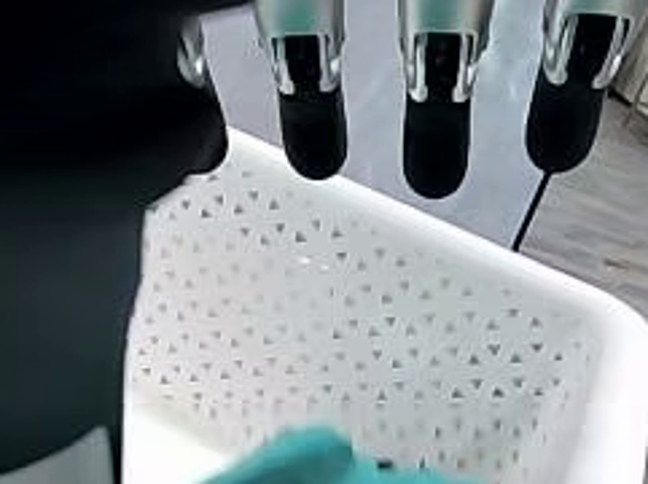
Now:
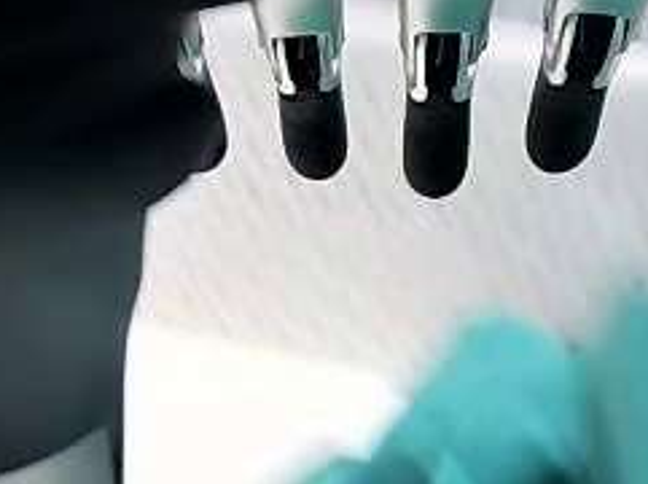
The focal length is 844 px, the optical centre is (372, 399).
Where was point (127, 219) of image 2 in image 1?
on the gripper
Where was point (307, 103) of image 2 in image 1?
on the gripper
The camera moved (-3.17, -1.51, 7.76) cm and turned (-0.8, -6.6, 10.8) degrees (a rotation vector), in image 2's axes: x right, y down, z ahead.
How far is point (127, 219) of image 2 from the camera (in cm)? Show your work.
Match in image 1: it moves with the camera, so can't triangulate
Depth by eye ≈ 6.1 cm
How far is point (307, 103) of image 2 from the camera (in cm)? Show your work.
Match in image 1: it moves with the camera, so can't triangulate
Depth by eye ≈ 16.0 cm
